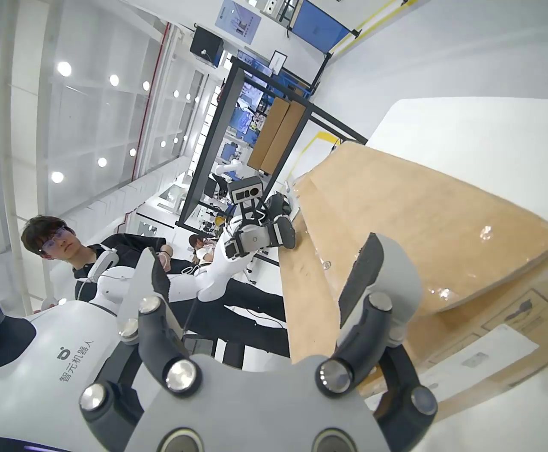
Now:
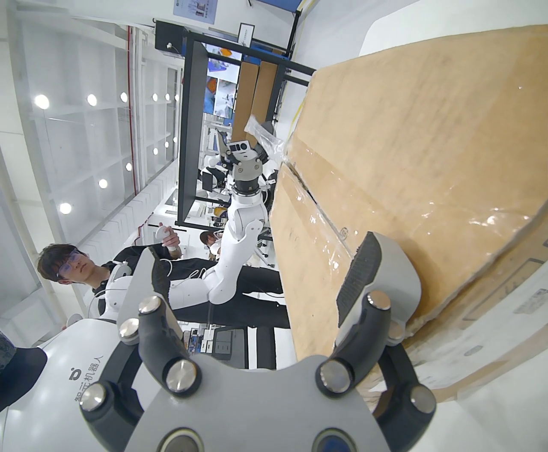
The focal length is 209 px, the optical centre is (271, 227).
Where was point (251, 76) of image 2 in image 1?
[280, 110]
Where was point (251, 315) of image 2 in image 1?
[227, 328]
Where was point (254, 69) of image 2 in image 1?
[285, 106]
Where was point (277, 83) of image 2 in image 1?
[302, 122]
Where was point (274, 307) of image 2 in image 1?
[251, 325]
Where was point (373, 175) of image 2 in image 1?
hidden
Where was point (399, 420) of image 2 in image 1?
on the gripper
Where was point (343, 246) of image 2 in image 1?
hidden
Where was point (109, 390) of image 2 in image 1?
on the gripper
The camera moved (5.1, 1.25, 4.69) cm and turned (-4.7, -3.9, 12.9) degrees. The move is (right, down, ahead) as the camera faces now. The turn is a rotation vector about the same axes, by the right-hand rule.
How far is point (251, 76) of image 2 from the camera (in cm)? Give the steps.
In image 1: (280, 110)
Lens distortion: too large to triangulate
Estimated depth ~ 74.4 cm
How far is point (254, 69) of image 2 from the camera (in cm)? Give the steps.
In image 1: (285, 106)
Lens distortion: too large to triangulate
Estimated depth ~ 73.3 cm
